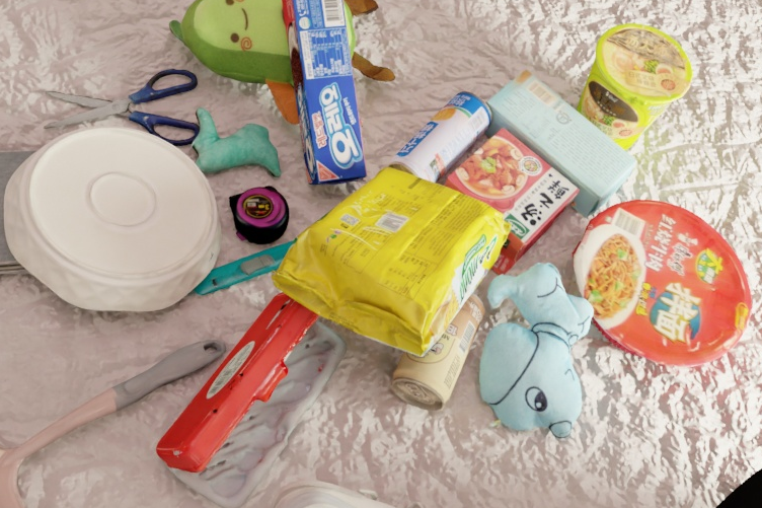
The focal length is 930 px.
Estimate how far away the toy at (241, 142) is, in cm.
99.1
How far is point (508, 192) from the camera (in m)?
0.993
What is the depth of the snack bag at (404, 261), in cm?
88.5
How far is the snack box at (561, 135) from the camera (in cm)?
106.2
